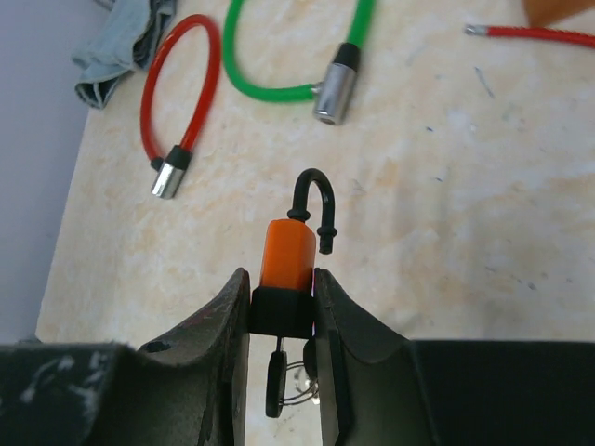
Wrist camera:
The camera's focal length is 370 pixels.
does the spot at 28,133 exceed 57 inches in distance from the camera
nope

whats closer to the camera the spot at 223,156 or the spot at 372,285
the spot at 372,285

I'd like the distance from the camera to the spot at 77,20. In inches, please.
29.3 inches

